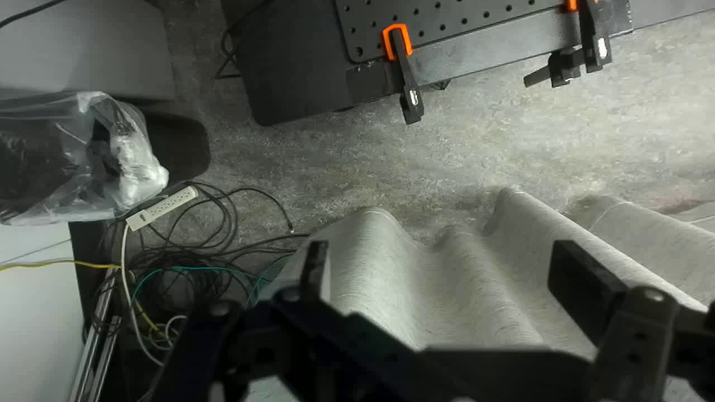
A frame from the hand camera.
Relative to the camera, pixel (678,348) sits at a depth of 113 mm.
